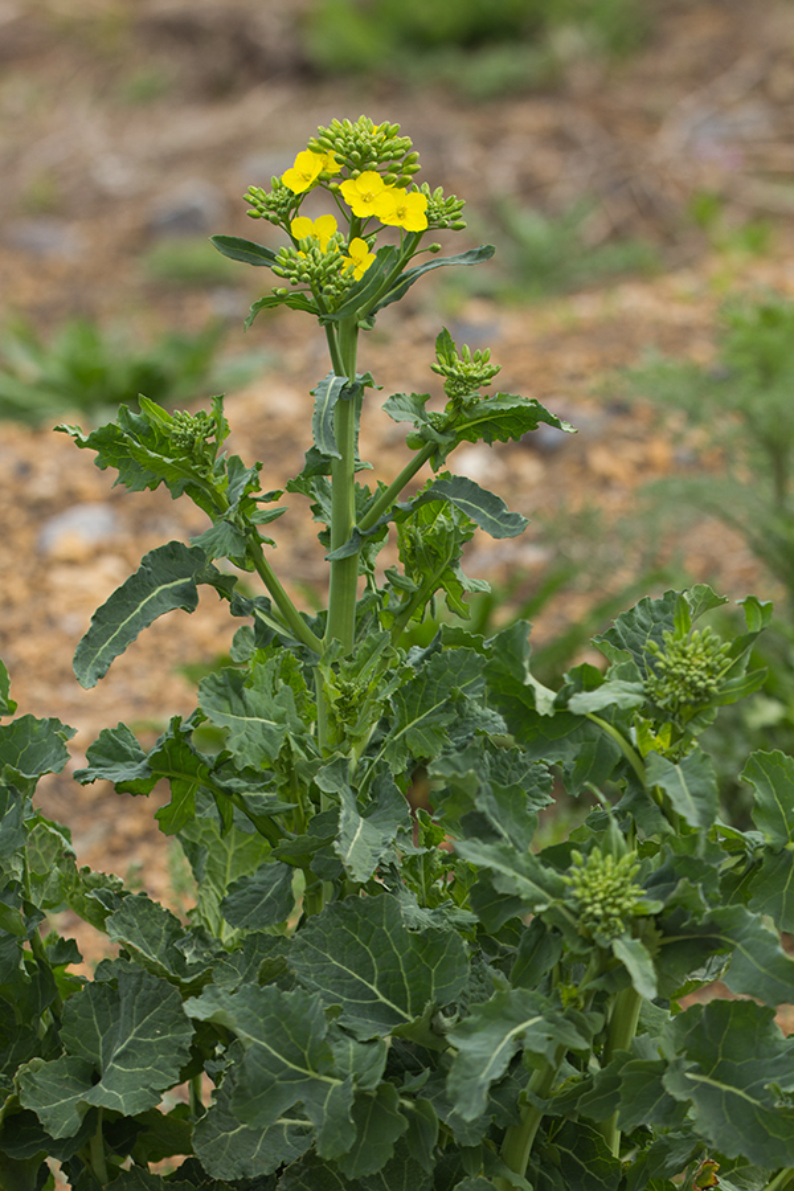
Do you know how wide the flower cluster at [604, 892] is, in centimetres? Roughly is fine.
3 cm
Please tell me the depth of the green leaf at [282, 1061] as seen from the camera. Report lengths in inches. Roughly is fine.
28 in
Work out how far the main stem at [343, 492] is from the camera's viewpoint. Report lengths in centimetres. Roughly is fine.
78 cm
